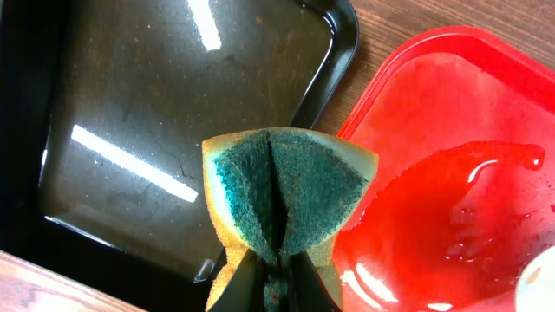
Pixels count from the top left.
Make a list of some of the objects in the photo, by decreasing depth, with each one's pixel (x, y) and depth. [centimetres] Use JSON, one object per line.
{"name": "black tray", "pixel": [107, 109], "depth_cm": 21.4}
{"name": "red tray", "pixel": [460, 122], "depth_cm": 19.9}

